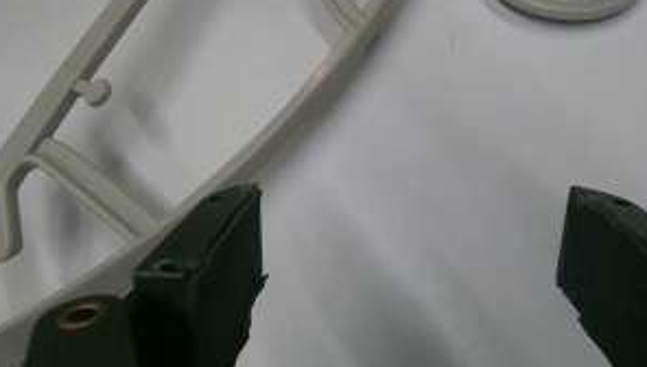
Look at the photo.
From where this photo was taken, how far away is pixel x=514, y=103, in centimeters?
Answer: 16.3 centimeters.
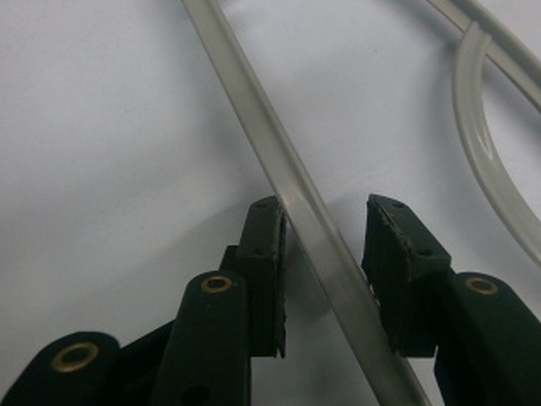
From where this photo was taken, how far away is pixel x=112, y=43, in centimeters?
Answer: 15.0 centimeters.
